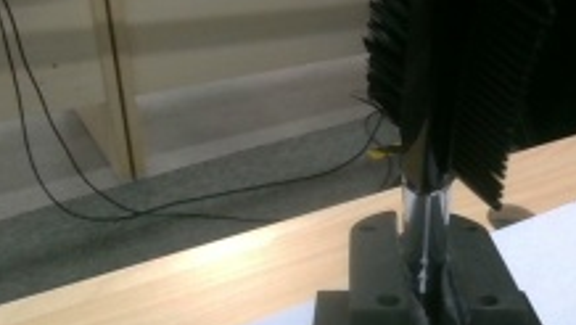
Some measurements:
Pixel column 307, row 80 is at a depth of 1.8 m.
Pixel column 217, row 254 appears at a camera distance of 0.4 m.
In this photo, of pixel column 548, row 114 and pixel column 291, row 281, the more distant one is pixel column 548, row 114.
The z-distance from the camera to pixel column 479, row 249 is 0.1 m.
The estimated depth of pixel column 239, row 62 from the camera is 1.6 m.
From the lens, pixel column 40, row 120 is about 1.4 m away.
